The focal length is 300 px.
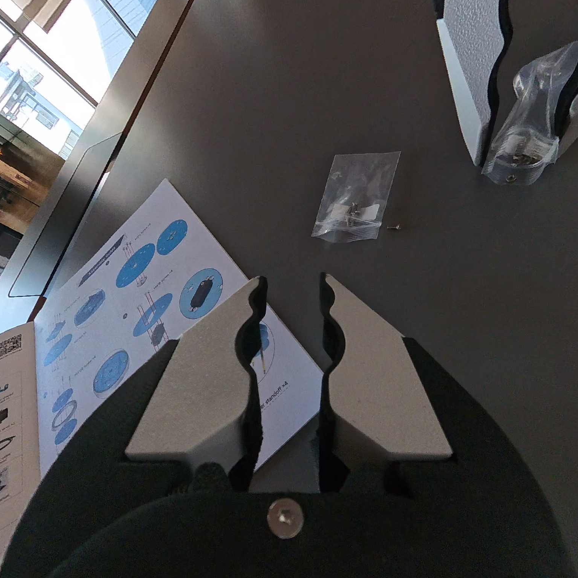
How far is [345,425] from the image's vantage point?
0.067 meters

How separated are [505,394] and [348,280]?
0.087m

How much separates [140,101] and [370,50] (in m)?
0.378

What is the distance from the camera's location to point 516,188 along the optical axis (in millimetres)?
145

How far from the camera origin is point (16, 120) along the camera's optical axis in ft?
9.837

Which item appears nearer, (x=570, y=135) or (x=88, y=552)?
(x=88, y=552)

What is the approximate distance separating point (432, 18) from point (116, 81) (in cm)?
57.7

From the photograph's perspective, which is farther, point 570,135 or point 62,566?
point 570,135

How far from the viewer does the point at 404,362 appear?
3.30 inches

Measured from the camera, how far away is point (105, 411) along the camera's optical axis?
0.072 m

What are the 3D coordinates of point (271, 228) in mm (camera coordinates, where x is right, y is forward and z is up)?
(-11, 215, 41)

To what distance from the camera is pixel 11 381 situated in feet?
0.912

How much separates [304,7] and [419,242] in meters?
0.325

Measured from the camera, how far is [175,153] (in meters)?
0.339

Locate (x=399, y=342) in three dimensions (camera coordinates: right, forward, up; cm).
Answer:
(3.4, 9.1, -1.7)

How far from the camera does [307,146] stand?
0.768ft

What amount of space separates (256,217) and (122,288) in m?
0.142

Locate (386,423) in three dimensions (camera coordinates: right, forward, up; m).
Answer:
(0.022, 0.067, -0.031)

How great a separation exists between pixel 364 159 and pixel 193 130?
0.225 m

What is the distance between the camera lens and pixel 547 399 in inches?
4.15
